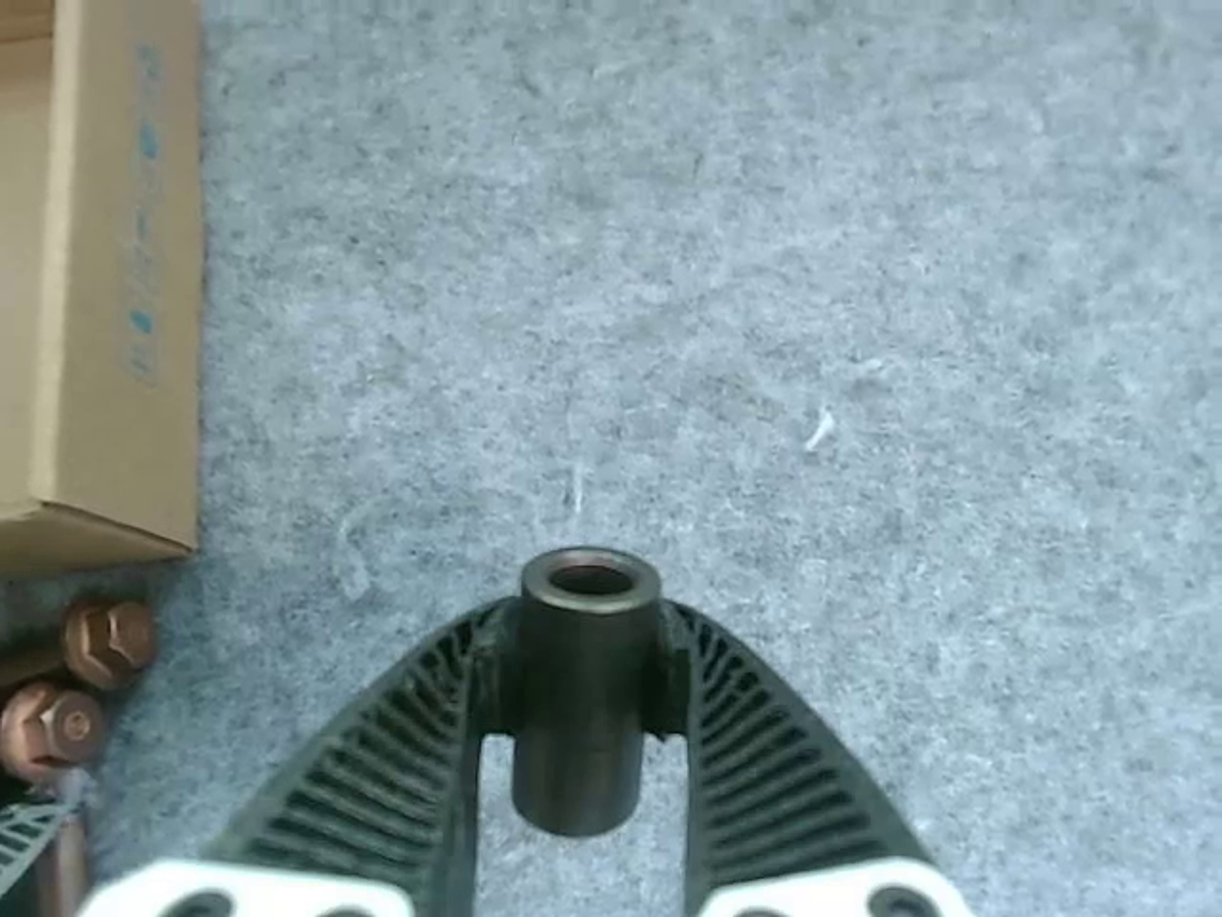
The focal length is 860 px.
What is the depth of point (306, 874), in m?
0.076
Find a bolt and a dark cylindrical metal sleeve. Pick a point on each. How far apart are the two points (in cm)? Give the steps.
Bolt: at (52, 726), depth ~ 17.0 cm
Dark cylindrical metal sleeve: at (587, 625), depth ~ 10.9 cm
Difference in the image plane ~ 11.3 cm
Depth difference = 17.0 - 10.9 = 6.1 cm
Straight-line distance = sqrt(difference in the image plane**2 + depth difference**2) = sqrt(11.3**2 + 6.1**2) = 12.8 cm
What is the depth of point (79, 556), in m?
0.186
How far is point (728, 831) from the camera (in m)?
0.084
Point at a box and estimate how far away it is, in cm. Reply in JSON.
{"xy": [100, 75], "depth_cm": 18.2}
